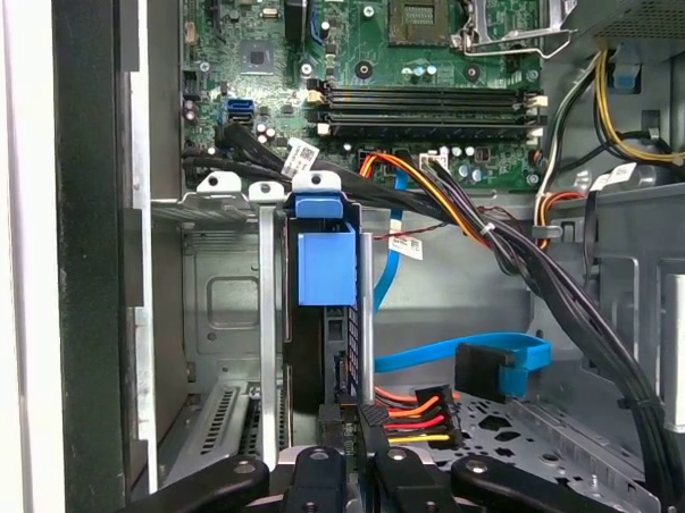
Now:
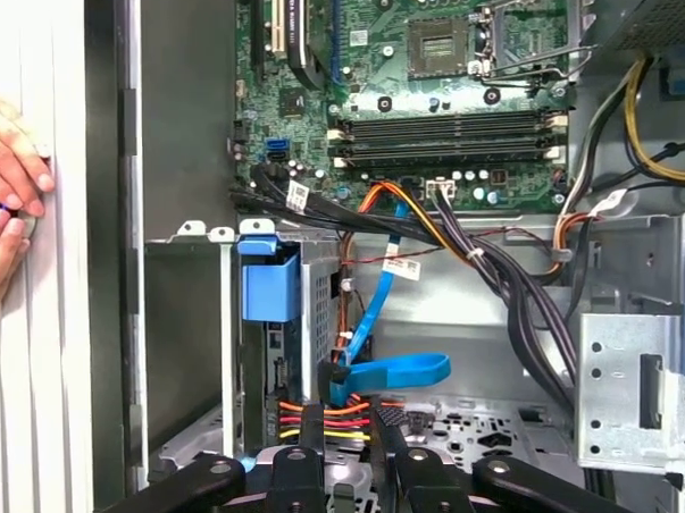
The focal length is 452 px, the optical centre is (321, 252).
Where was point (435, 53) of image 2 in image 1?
[417, 21]
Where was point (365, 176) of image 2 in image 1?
[347, 147]
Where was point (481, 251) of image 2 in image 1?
[492, 226]
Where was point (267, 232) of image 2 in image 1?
[330, 188]
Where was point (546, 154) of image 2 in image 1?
[531, 133]
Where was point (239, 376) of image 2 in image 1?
[285, 378]
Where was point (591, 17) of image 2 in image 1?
[572, 2]
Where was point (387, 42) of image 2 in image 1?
[366, 2]
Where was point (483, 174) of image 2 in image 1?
[469, 150]
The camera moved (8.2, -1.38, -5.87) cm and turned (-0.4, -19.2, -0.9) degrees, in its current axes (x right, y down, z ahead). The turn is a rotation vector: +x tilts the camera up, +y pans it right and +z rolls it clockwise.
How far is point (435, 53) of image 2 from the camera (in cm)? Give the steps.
In image 1: (417, 21)
Lens distortion: small
With the camera's turn undone = (417, 21) rotated by (0.4, 19.2, 0.9) degrees = (600, -14)
Shift in x = 600 - 435 = 165 px
Pixels from centre = 600 - 321 = 279 px
Depth = (focal length * move right - pixels from centre * move ahead) / shift = (452 * 8.2 - 279 * (-5.87)) / 165 = (3706.4 - (-1637.73)) / 165 = 5344.13 / 165 = 32.4 cm
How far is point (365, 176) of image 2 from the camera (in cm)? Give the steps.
In image 1: (347, 147)
Lens distortion: small
With the camera's turn undone = (347, 147) rotated by (0.4, 19.2, 0.9) degrees = (510, 137)
Shift in x = 510 - 365 = 145 px
Pixels from centre = 510 - 321 = 189 px
Depth = (focal length * move right - pixels from centre * move ahead) / shift = (452 * 8.2 - 189 * (-5.87)) / 145 = (3706.4 - (-1109.43)) / 145 = 4815.83 / 145 = 33.2 cm
